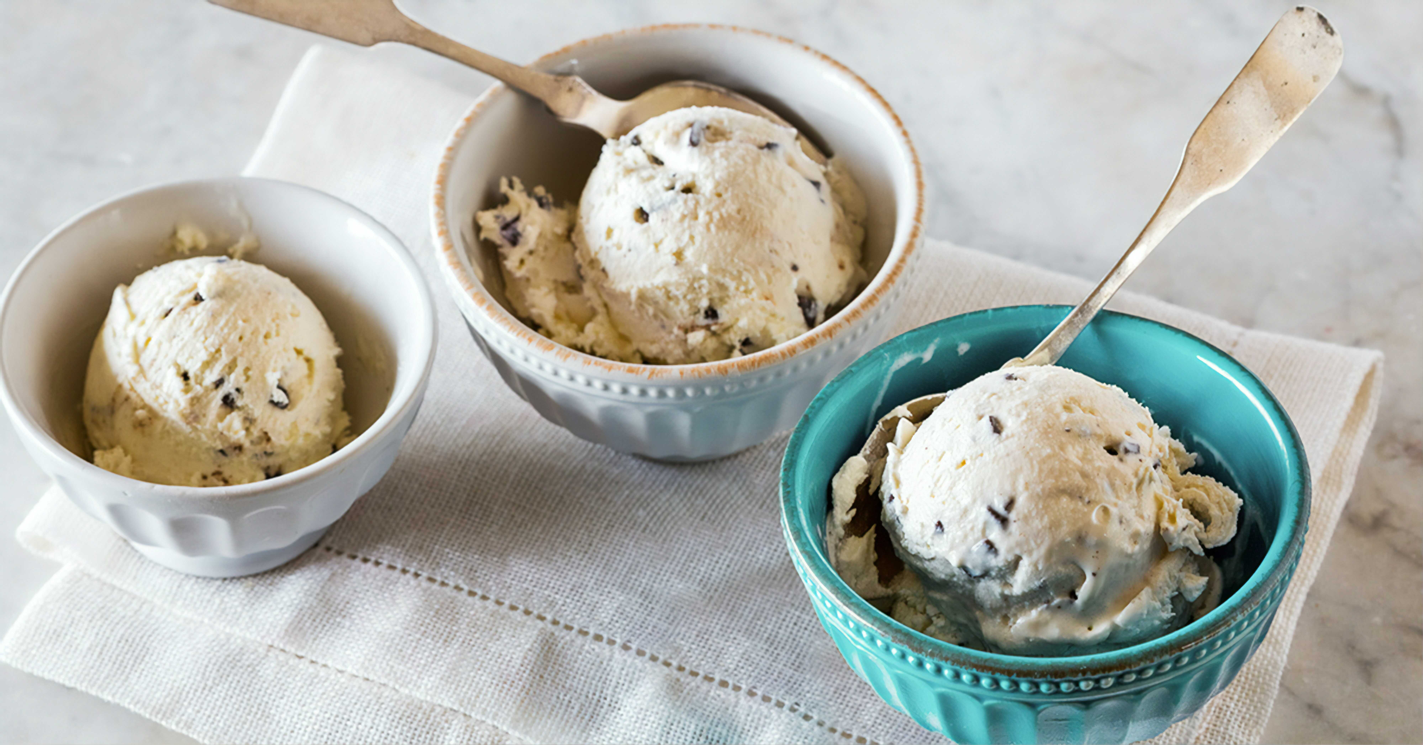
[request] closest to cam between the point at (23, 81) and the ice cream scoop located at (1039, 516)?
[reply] I'd say the ice cream scoop located at (1039, 516).
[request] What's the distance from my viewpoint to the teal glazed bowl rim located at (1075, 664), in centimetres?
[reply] Estimated at 40.3 centimetres.
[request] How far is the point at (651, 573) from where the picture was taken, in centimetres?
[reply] I'd estimate 49.9 centimetres.
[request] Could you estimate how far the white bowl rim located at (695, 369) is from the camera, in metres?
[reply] 0.463 metres or so.
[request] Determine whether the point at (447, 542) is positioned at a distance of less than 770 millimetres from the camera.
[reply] yes
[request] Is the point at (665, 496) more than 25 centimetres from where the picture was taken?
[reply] yes
